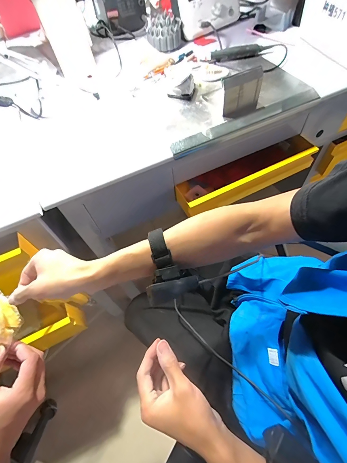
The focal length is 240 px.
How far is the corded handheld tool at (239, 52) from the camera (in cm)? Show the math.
Opposite edges: (210, 56), (262, 49)
Physical span across the line of sight: about 15.0 cm
Span in the image = sqrt((262 - 210)^2 + (56 - 49)^2) = 52 px
Distance = focal length * physical span / span in the image = 240 * 15.0 / 52 = 69.2 cm
